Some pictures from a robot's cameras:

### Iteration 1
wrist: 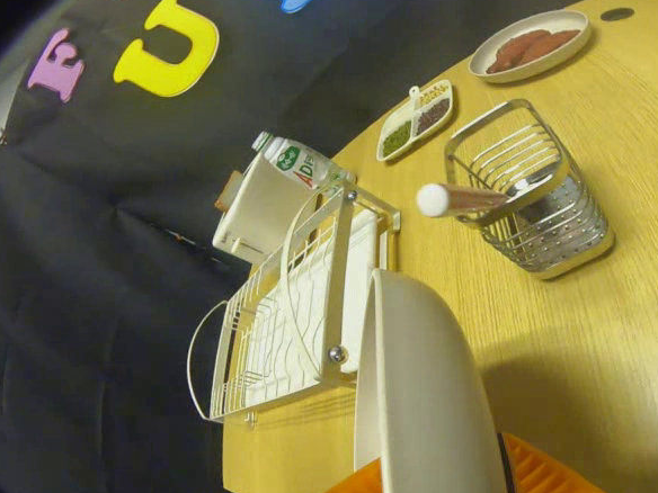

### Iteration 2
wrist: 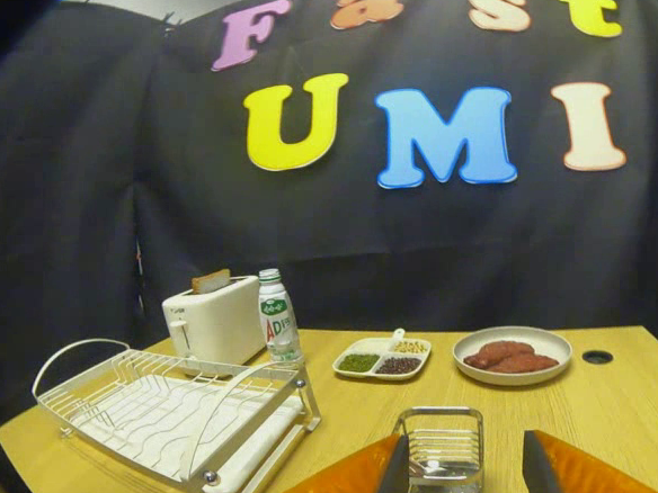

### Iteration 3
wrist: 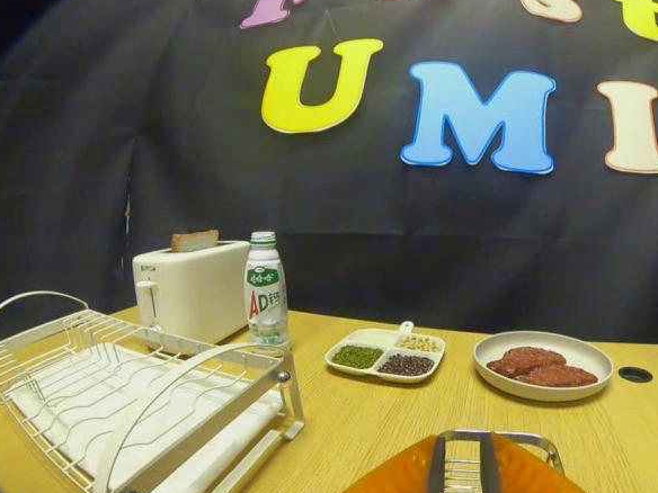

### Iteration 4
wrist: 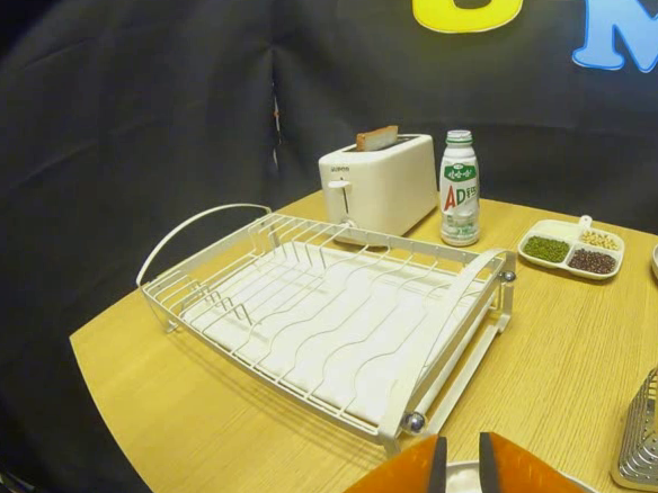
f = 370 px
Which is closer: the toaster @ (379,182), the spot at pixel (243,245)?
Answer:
The toaster @ (379,182).
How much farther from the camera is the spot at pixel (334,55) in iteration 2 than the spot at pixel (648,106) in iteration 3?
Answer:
13.6 inches.
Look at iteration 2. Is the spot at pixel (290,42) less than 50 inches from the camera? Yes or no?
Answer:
Yes.
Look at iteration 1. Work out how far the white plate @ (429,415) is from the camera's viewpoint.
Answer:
About 3.0 inches.
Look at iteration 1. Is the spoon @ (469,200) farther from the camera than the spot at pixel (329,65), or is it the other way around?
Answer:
The spot at pixel (329,65).
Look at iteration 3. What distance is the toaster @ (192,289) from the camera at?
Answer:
About 19.8 inches.
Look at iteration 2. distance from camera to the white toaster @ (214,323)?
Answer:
About 24.0 inches.
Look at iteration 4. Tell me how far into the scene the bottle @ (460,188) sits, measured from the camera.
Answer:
About 19.3 inches.
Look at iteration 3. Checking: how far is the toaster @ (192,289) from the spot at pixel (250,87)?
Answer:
About 25.2 inches.
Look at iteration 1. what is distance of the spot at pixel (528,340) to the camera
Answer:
About 8.6 inches.
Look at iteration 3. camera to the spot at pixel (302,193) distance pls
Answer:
About 32.8 inches.
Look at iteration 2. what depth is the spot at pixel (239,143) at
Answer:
About 38.7 inches.
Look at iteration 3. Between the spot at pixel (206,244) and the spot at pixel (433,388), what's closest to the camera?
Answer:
The spot at pixel (433,388).
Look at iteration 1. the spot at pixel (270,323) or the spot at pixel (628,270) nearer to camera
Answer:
The spot at pixel (628,270).
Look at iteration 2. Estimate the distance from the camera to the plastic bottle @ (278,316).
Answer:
About 24.4 inches.
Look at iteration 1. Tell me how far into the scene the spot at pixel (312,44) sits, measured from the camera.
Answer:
About 27.8 inches.
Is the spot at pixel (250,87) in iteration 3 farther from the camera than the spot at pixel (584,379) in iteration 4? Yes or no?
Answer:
Yes.
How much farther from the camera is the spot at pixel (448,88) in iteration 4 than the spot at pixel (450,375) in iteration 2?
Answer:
8.5 inches.
